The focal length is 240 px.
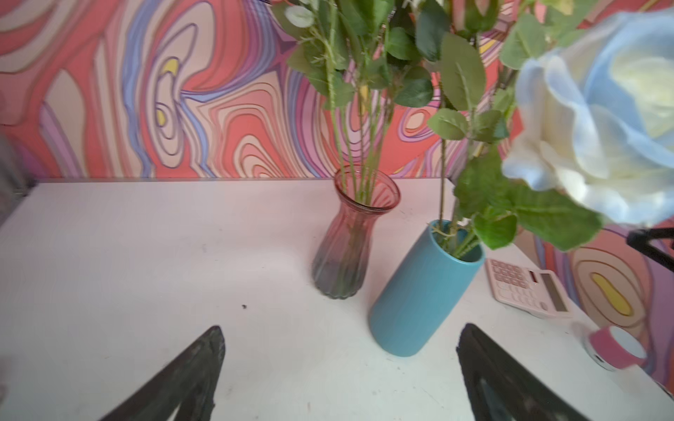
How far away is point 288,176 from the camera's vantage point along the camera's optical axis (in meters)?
0.710

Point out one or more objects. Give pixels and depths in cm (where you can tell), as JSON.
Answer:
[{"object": "teal cylindrical vase", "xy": [423, 291], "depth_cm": 30.0}, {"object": "ribbed rose-tinted glass vase", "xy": [346, 251]}]

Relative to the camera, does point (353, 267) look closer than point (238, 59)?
Yes

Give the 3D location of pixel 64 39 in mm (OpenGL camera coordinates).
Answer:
(-465, 266, -399)

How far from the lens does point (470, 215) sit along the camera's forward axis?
0.198 m

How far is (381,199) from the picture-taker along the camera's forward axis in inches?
14.08

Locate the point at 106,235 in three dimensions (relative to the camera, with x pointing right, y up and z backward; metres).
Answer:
(-0.419, -0.048, -0.424)

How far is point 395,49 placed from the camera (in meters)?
0.292

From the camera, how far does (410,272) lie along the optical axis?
0.311 m

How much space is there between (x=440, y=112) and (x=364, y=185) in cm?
14.2

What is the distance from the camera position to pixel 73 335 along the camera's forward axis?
312 mm

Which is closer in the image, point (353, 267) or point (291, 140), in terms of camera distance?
point (353, 267)

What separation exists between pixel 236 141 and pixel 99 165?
0.293m

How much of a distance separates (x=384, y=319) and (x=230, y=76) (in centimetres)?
55.0

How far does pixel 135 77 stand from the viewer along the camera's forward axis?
1.512ft

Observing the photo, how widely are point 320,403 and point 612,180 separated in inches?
14.44

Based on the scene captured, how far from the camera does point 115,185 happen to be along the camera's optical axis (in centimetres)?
51.4

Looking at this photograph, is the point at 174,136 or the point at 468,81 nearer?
the point at 468,81
